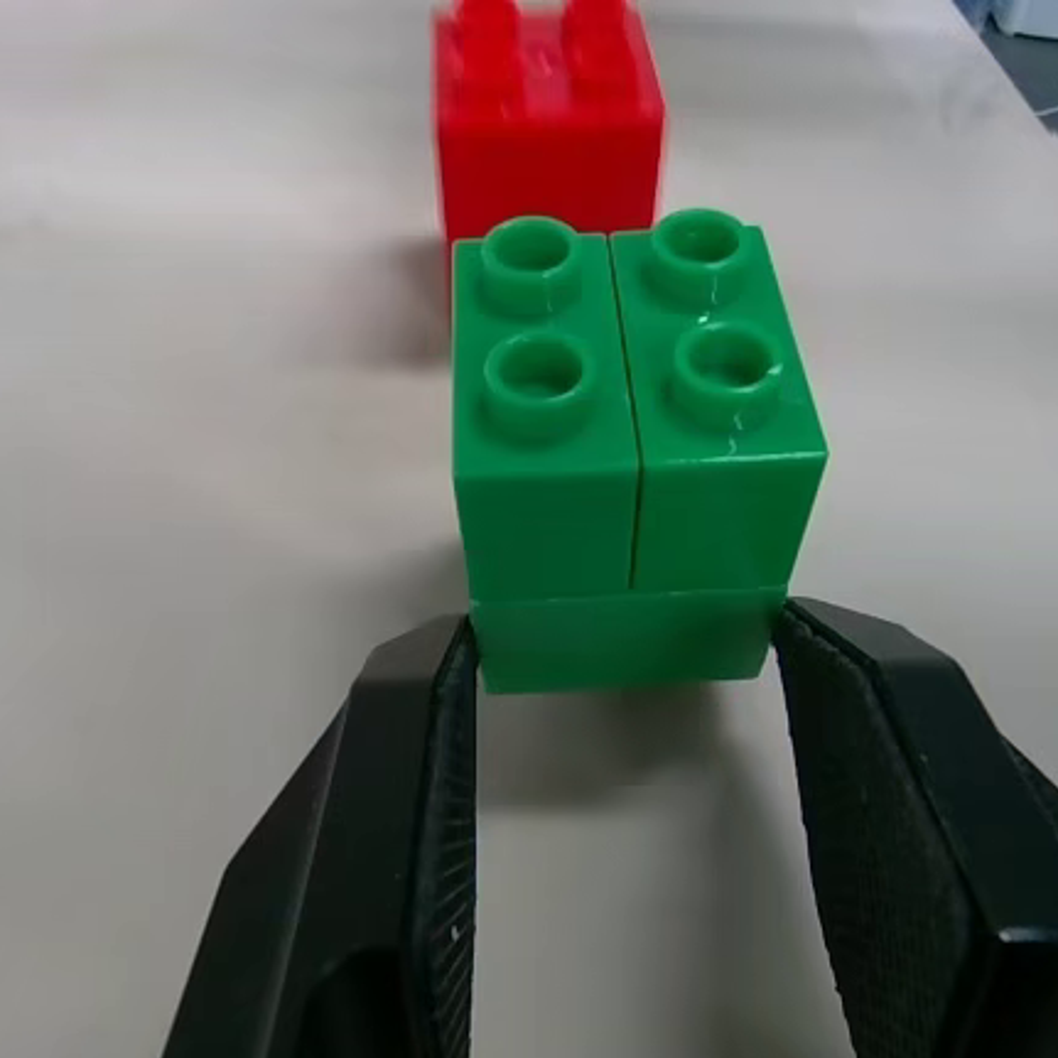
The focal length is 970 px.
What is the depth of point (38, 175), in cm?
17.1
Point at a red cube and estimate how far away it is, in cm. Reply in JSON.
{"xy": [551, 123], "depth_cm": 12.6}
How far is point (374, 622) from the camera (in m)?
0.113
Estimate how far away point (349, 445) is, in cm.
13.4
